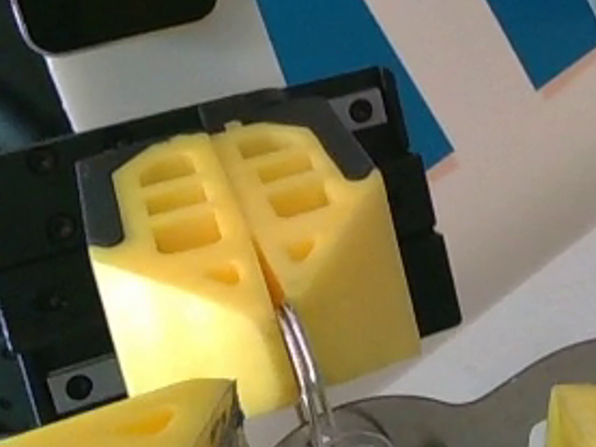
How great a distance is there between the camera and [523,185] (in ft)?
2.894

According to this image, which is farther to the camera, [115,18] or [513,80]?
[513,80]

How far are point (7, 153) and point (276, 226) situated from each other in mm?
73

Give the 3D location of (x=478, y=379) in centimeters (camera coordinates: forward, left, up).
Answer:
(76.2, -16.2, -13.8)

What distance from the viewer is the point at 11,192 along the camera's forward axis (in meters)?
0.183

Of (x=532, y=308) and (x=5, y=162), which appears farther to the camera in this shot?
(x=532, y=308)

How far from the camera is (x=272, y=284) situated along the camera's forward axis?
0.418ft

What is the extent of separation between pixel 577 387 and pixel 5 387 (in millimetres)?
245

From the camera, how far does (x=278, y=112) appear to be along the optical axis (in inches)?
7.08

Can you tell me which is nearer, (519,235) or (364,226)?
(364,226)

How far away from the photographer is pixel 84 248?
19.1 centimetres

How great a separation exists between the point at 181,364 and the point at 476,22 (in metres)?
0.752

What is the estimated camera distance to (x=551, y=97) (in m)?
0.862

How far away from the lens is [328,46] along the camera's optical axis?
79.4cm

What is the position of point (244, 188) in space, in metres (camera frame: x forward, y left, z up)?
(0.152, 0.009, 0.007)

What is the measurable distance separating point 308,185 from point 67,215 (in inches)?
2.52

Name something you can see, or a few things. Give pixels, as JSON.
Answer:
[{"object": "ring", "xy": [306, 379]}]

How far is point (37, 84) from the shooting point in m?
0.248
